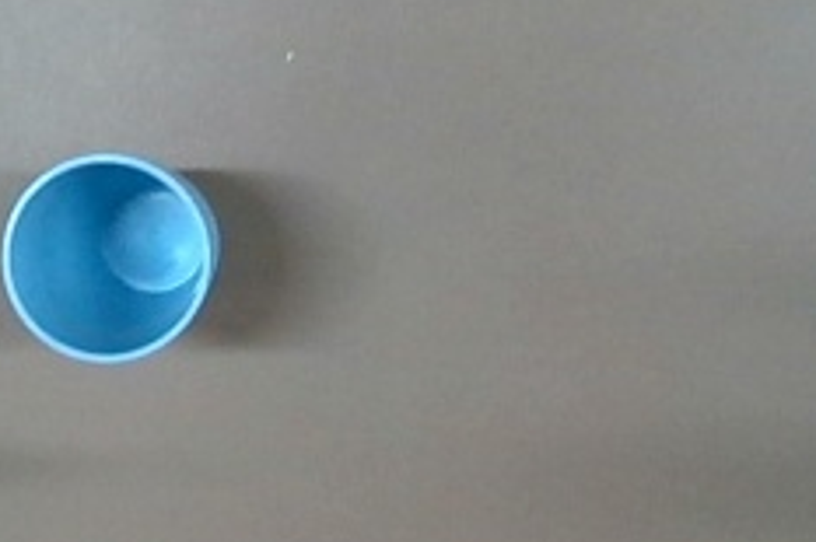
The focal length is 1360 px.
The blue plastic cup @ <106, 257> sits 612 millimeters from the camera.
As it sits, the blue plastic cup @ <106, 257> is 77 millimeters tall.
